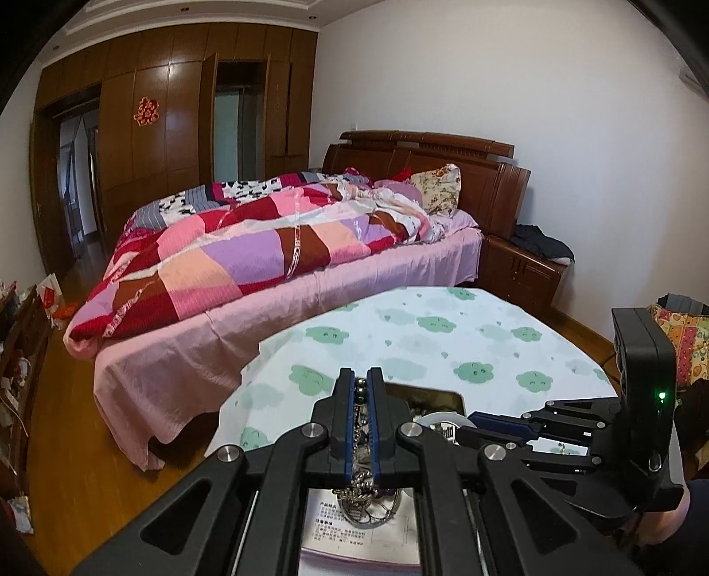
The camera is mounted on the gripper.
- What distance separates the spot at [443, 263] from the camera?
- 50.5 inches
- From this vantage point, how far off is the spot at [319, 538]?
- 6.6 inches
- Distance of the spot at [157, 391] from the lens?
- 23.2 inches
